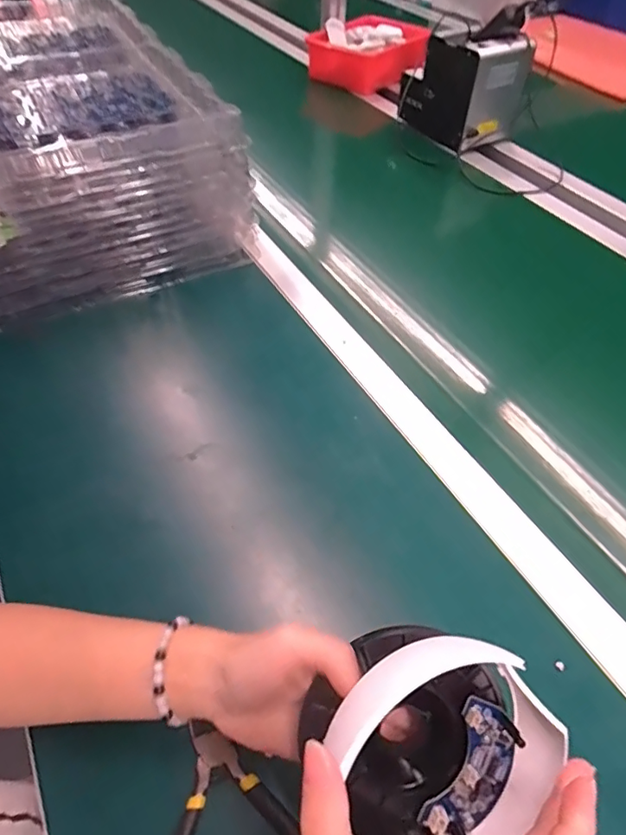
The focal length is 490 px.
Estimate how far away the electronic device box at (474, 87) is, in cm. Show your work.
Endpoints: (400, 83), (526, 82)
Real size: about 22.0 cm
Size in pixels = sqrt((526 - 400)^2 + (83 - 82)^2) = 126 px
Distance = focal length * real size / size in pixels = 490 * 22.0 / 126 = 85.6 cm
